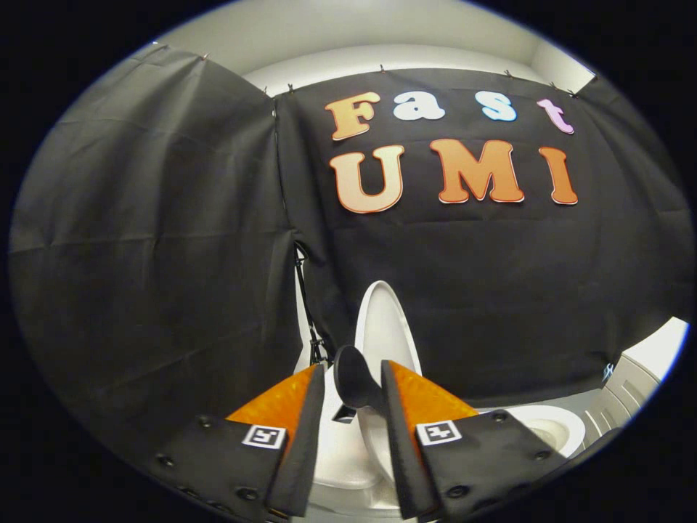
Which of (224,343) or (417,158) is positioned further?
(417,158)

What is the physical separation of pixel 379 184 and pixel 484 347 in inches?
38.13

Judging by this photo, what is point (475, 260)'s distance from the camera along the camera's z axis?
878mm

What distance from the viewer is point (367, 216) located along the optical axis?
3.366 feet

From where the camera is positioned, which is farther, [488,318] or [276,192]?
[276,192]

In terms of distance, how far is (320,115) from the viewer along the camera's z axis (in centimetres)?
104.3

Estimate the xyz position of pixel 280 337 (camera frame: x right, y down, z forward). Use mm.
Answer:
(-304, 385, 981)

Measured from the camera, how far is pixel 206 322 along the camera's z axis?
640 mm

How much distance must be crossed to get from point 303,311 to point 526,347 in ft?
3.817

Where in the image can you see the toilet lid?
(387, 330)

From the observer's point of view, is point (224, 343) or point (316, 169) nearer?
point (224, 343)

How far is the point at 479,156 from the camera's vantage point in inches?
32.26

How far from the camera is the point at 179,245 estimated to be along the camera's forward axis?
58.7 cm

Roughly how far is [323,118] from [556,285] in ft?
4.796

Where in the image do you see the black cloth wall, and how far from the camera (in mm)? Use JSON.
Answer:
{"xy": [157, 240], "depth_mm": 512}

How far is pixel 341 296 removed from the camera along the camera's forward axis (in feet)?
4.064

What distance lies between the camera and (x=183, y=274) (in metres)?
0.590

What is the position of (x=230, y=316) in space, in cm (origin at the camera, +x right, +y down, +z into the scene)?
(-41.5, 21.6, 74.2)

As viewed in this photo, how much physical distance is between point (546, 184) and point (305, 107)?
1.312m
